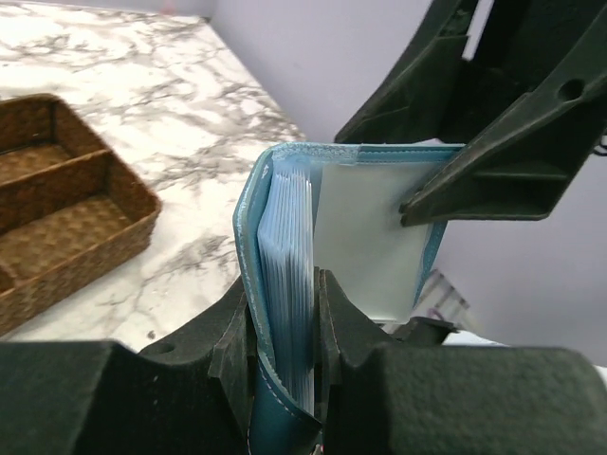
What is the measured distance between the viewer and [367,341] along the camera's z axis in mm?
78

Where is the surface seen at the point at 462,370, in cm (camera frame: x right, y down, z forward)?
(1.4, 1.2, 3.2)

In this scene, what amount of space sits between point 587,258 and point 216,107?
64.4 centimetres

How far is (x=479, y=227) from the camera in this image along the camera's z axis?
627mm

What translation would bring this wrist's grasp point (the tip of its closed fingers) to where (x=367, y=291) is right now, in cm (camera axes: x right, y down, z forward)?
(3.8, 1.2, 4.3)

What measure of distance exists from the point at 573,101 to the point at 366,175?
0.269ft

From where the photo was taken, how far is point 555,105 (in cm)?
14.1

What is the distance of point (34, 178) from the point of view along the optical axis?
0.356 meters

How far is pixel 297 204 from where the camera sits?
0.122 metres

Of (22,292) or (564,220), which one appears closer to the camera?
(22,292)

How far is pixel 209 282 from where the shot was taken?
46.6 centimetres

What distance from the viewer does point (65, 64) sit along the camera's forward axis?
0.548 meters

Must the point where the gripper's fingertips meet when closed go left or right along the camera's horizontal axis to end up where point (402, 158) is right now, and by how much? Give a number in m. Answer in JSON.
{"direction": "right", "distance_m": 0.048}

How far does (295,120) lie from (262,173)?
2.309ft

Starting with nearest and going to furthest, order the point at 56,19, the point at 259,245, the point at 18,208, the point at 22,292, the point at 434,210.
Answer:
the point at 259,245, the point at 434,210, the point at 22,292, the point at 18,208, the point at 56,19

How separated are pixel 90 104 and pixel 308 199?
53.5 centimetres

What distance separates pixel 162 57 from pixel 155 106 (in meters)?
0.142

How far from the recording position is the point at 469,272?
0.668 m

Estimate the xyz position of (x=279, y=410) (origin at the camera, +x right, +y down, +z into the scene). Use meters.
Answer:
(-0.008, 0.049, 0.101)

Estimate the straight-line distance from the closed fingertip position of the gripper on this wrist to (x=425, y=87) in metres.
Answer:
0.136

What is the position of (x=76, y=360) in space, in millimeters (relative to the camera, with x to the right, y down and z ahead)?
(-21, 12, 34)

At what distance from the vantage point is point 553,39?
0.165m

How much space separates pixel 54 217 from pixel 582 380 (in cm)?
49.2

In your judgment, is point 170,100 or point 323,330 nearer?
point 323,330

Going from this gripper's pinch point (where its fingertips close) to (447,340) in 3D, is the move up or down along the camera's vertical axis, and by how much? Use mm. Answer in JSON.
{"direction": "down", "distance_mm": 96}

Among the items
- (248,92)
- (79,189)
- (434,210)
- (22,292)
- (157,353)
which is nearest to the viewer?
(157,353)

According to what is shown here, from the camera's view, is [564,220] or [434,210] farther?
[564,220]
